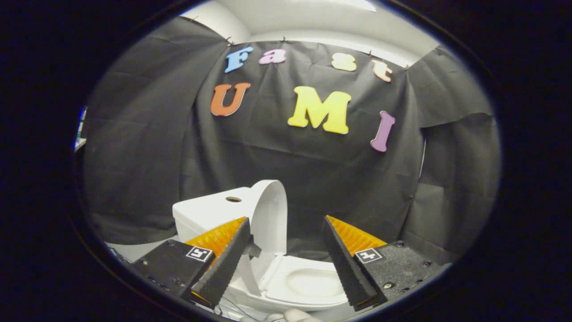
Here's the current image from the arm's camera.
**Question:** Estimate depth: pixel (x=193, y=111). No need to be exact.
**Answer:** around 101 cm

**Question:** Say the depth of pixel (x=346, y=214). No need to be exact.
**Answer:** around 95 cm

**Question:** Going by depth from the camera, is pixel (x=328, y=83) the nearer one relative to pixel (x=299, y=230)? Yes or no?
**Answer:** yes

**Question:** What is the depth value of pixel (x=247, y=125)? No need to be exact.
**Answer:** around 100 cm

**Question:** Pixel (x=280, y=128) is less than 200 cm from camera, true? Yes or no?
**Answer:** yes

